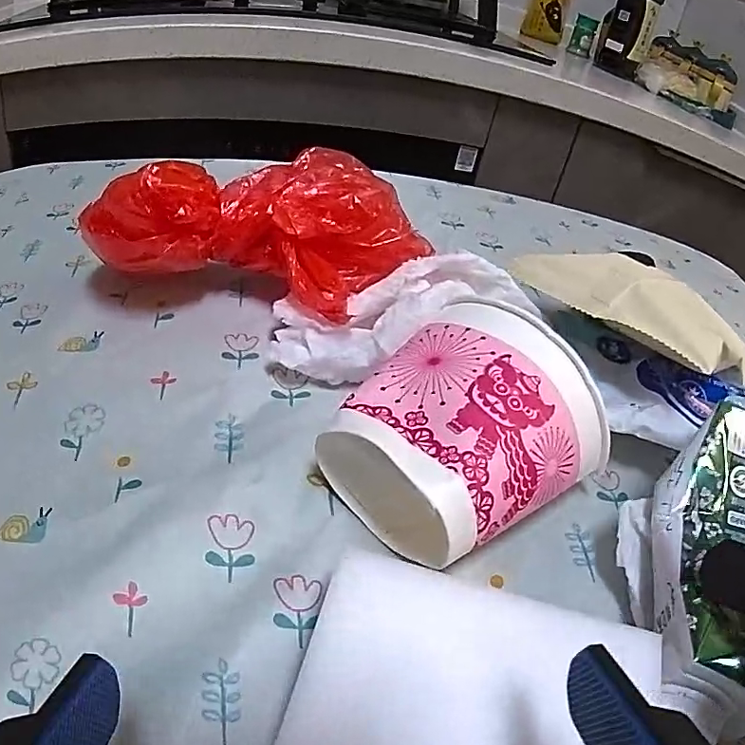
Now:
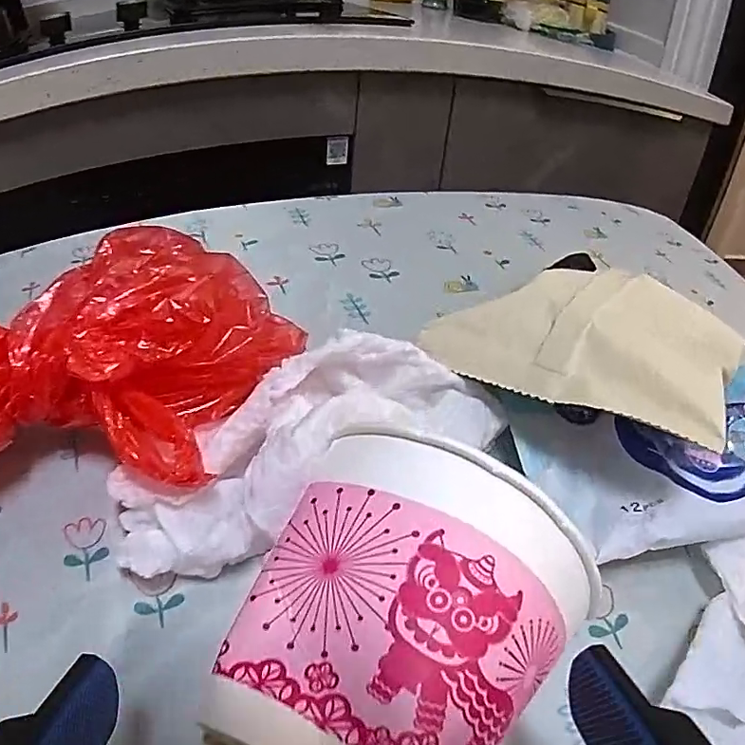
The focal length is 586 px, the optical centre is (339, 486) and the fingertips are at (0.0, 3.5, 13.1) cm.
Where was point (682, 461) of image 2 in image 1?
[679, 400]
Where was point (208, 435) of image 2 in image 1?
[353, 295]
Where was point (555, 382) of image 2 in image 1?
[601, 309]
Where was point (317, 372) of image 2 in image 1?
[439, 272]
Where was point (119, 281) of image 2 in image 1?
[316, 176]
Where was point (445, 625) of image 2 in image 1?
[503, 402]
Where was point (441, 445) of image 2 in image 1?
[519, 314]
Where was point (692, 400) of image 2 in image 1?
[694, 346]
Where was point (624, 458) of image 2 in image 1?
[637, 386]
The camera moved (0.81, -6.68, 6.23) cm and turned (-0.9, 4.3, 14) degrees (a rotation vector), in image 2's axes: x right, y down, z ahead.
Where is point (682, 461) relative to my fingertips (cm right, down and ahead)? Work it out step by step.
Same point in image 1: (679, 400)
Lens distortion: too large to triangulate
Depth ≈ 17.5 cm
Right of the camera ≈ 11.7 cm
Down from the camera ≈ -0.8 cm
Offset = (right, down, depth) - fingertips = (11.7, -0.8, 17.5) - (0.0, 3.5, 13.1) = (11.7, -4.3, 4.4) cm
Between the fingers? no
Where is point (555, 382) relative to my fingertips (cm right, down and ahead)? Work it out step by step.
Same point in image 1: (601, 309)
Lens distortion: too large to triangulate
Depth ≈ 16.9 cm
Right of the camera ≈ 6.6 cm
Down from the camera ≈ -3.2 cm
Offset = (right, down, depth) - fingertips = (6.6, -3.2, 16.9) - (0.0, 3.5, 13.1) = (6.6, -6.7, 3.8) cm
Between the fingers? no
